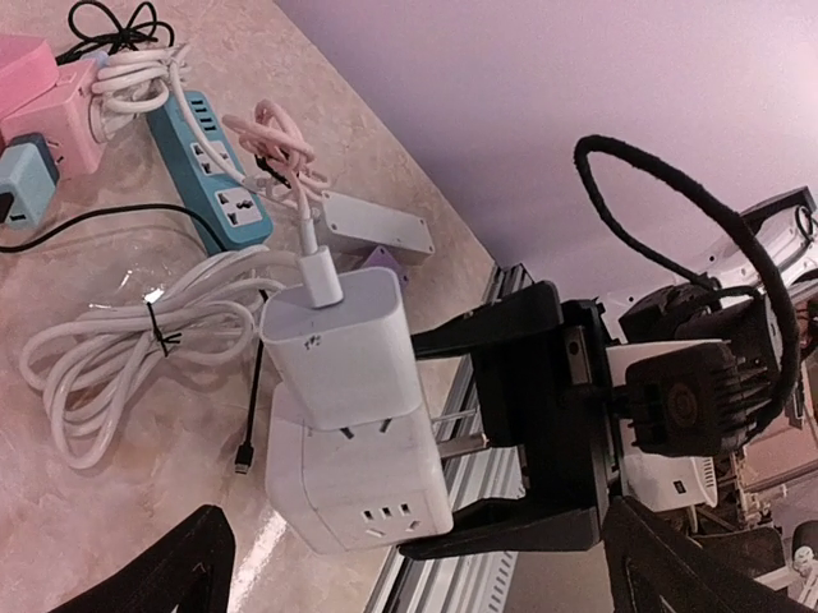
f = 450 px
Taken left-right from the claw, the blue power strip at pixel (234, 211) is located 13.4 cm left.
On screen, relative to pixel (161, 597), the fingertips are higher.
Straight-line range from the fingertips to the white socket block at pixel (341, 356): 5.2 cm.
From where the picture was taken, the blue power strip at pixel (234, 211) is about 32.4 cm away.
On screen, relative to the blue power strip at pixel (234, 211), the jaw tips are lower.
